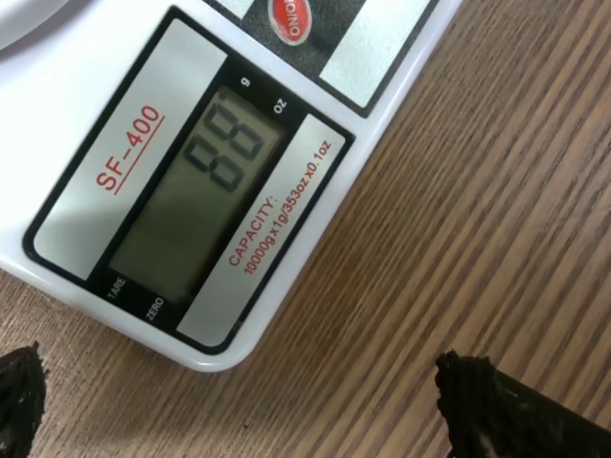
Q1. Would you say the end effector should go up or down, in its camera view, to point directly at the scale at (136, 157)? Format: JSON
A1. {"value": "up"}

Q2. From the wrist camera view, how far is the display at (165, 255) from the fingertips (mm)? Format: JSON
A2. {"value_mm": 34}

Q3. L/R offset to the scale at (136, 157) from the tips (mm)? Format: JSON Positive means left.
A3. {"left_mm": 27}

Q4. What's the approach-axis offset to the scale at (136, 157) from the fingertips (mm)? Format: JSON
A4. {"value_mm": 27}

